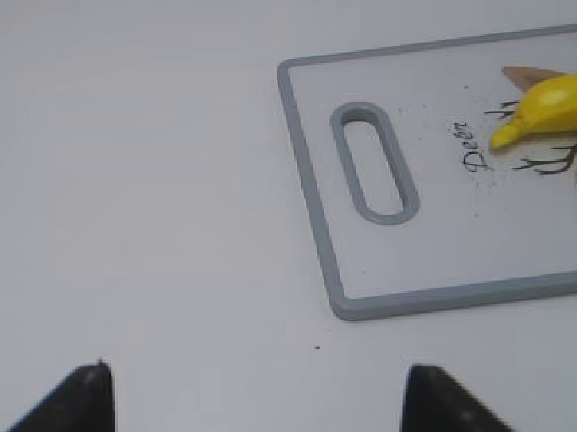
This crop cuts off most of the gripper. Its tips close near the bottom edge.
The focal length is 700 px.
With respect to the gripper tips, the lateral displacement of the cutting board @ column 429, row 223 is 10.9 cm to the right.
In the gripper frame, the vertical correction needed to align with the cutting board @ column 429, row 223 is 7.2 cm down.
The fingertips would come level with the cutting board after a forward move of 30.2 cm.
